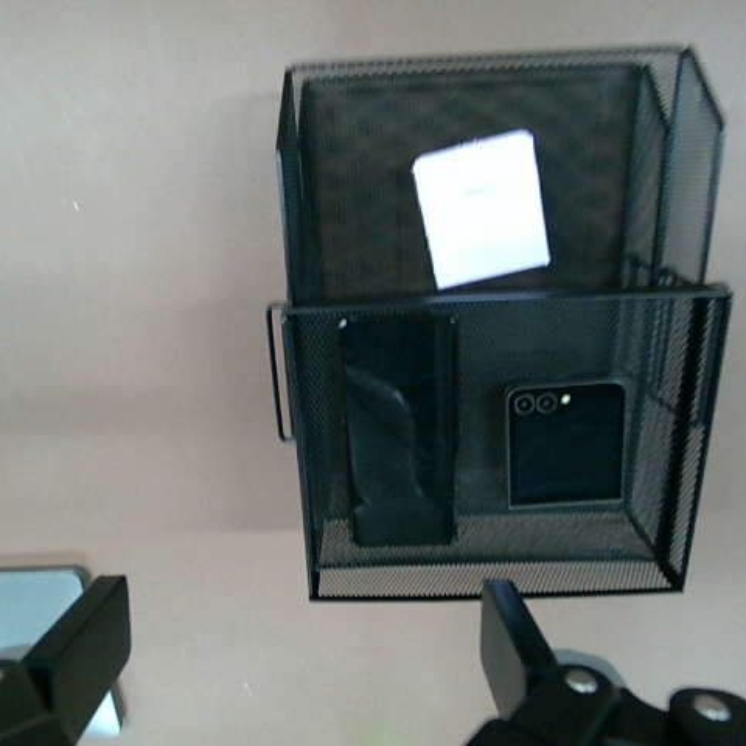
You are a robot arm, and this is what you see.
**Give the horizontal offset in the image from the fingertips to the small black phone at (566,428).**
0.144 meters to the right.

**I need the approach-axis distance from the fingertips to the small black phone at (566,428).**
Roughly 0.201 meters.

